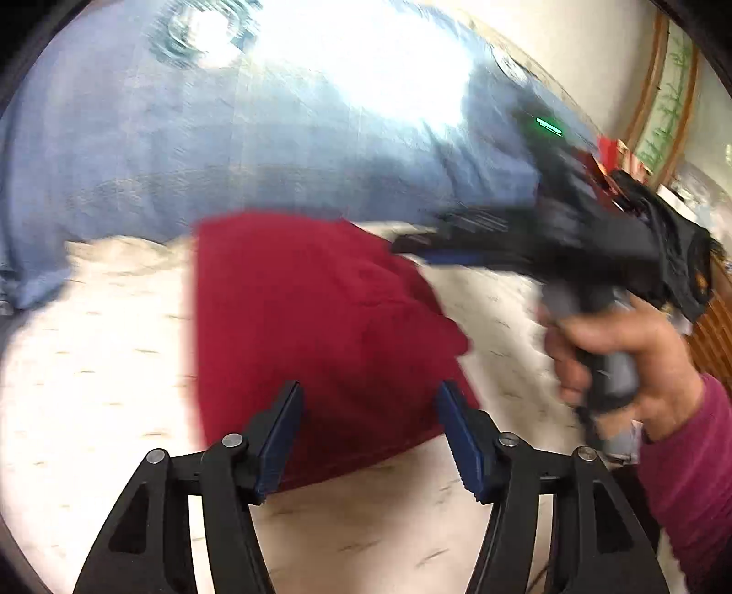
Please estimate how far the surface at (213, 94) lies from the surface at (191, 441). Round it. about 0.36 meters
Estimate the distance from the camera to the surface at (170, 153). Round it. about 0.24 meters
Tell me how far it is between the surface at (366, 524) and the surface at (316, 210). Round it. about 0.35 meters
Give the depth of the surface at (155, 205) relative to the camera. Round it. about 0.26 meters
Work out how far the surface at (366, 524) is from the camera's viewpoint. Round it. about 0.14 meters
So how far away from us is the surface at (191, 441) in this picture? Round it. about 0.14 meters
